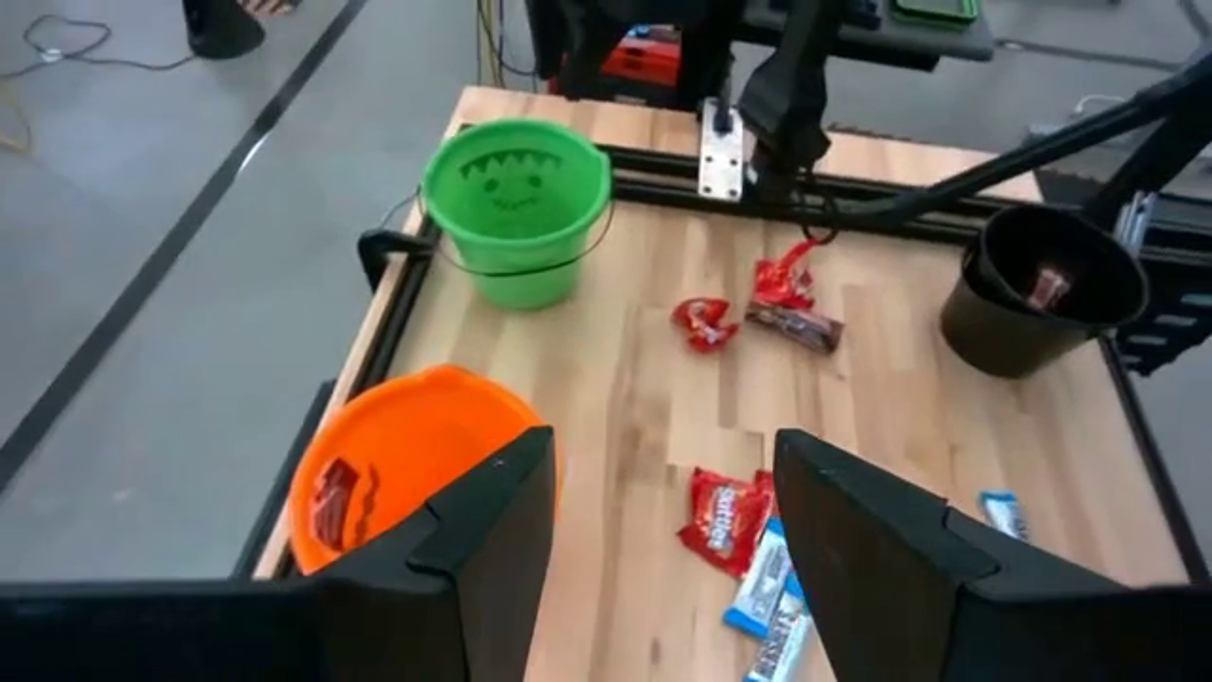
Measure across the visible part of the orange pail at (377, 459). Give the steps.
Physical span ~ 15.3 cm
Edge pixels: (288, 521), (492, 381)
Span in the image = sqrt((492 - 288)**2 + (521 - 381)**2) = 247 px
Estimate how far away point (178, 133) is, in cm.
202.5
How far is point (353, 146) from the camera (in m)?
2.035
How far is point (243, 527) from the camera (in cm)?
132.9
